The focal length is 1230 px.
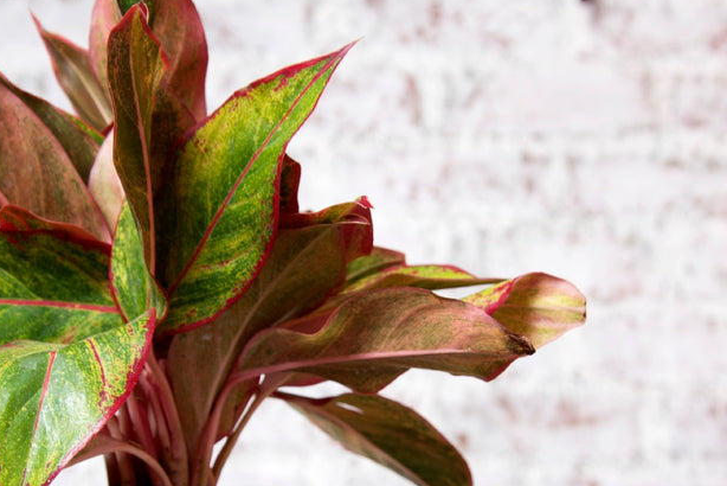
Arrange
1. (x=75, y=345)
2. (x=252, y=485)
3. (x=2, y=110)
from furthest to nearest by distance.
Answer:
(x=252, y=485) → (x=2, y=110) → (x=75, y=345)

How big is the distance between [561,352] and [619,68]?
0.28 meters

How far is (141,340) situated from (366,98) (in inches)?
30.0

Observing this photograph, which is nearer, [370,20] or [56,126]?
[56,126]

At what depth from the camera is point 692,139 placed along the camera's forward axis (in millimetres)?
1196

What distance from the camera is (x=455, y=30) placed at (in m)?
1.20

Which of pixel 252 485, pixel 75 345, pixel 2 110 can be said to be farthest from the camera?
pixel 252 485

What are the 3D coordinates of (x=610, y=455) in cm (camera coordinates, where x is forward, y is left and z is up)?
(115, -23, -20)

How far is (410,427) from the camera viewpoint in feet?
2.09

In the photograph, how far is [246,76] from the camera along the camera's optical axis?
3.91 ft

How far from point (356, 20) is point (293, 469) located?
0.43 meters

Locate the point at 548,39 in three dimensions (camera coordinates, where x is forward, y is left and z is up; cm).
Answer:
(120, -18, 20)

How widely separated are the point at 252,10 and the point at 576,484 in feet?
1.79

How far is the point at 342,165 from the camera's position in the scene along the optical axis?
46.8 inches

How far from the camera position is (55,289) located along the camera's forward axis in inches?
20.2

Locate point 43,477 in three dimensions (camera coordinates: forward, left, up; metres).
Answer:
(0.43, 0.11, -0.08)

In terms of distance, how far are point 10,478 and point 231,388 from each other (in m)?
0.16

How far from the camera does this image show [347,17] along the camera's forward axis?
1.20 meters

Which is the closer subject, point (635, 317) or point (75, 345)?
point (75, 345)

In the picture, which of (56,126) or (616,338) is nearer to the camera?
(56,126)

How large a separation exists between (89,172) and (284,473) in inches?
23.1

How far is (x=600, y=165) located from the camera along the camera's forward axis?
1.19 metres

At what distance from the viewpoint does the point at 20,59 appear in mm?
1192
